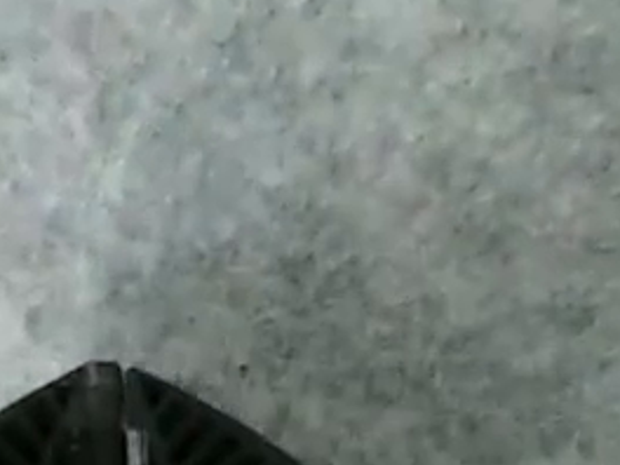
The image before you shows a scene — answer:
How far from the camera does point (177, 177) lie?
12.2 cm

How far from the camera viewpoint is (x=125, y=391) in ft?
0.412

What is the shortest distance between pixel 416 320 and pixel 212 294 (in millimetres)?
25

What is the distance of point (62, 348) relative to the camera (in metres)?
0.127

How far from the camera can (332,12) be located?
119 mm

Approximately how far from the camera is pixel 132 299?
12.6 cm

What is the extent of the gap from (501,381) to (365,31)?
4.6 cm

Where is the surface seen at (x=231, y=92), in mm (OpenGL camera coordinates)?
(-9, 16, -120)

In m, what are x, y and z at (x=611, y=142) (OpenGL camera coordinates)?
(0.034, 0.010, -0.127)

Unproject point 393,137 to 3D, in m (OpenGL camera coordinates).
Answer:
(0.009, 0.011, -0.124)

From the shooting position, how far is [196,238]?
0.125m

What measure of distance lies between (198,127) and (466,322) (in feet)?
0.132

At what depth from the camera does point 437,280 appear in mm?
130

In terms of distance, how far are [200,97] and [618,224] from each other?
0.167ft

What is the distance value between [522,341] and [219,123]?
4.6 centimetres

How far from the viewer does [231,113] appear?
0.396 ft

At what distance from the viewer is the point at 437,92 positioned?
123 millimetres

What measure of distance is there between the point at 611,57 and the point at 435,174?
0.075 ft
